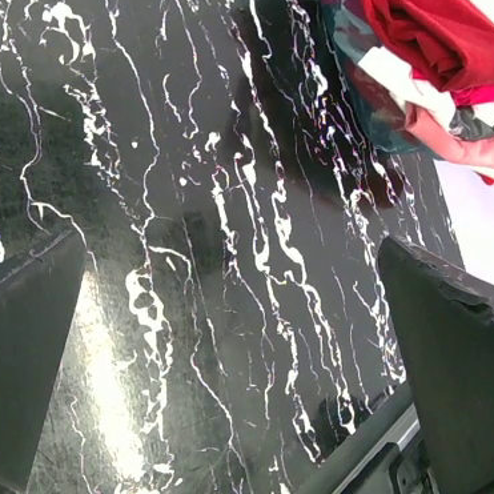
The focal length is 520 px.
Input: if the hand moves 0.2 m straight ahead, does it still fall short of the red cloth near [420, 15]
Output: yep
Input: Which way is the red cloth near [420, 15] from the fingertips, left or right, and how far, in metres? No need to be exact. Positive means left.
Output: -0.18
